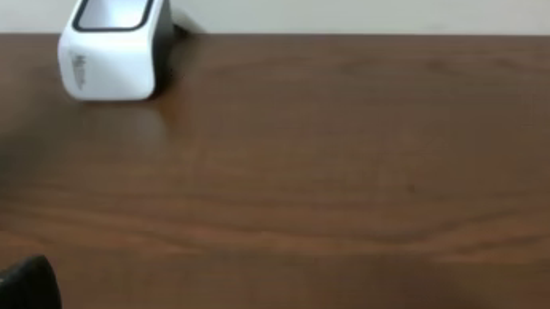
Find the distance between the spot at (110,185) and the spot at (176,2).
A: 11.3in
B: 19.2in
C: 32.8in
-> A: 11.3in
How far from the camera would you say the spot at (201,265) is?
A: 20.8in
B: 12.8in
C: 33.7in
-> B: 12.8in
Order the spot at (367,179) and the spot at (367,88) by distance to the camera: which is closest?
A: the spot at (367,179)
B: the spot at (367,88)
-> A: the spot at (367,179)
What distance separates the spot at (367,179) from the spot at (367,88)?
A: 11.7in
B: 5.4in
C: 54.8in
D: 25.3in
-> B: 5.4in
